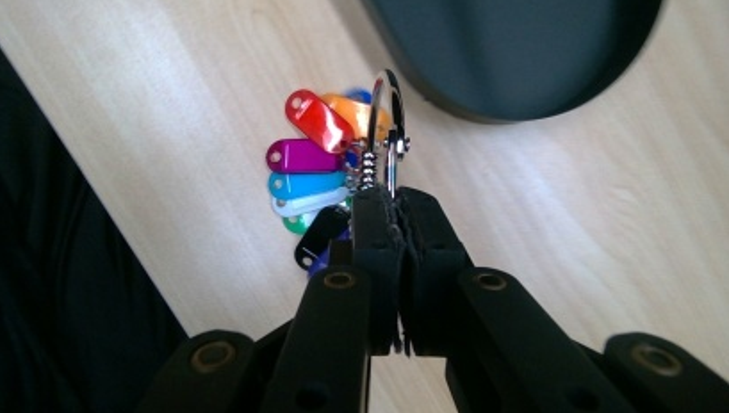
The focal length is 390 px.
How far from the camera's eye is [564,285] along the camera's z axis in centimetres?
26.1

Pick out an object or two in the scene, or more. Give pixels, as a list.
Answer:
- metal key ring (387, 127)

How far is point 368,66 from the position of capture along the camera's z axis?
0.23 metres

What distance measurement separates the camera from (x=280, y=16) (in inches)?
9.02

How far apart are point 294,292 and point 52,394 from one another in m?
0.18

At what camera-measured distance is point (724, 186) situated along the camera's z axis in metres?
0.26

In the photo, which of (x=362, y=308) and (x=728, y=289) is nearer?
(x=362, y=308)

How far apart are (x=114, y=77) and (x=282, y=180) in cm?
11.8

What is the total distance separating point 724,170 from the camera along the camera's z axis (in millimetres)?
258

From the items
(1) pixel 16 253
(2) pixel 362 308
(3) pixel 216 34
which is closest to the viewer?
(2) pixel 362 308

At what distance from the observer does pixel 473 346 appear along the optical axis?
0.224ft

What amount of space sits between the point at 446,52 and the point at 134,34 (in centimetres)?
18.7

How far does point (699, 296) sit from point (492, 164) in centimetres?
17.5

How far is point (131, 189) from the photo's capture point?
0.24m

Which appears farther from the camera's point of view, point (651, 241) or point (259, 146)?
point (651, 241)

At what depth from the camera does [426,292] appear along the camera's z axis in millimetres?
82

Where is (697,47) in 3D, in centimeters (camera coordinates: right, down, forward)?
(21.1, -10.1, 24.7)

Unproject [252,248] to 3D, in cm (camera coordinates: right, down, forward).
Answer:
(-7.2, 2.7, 24.6)
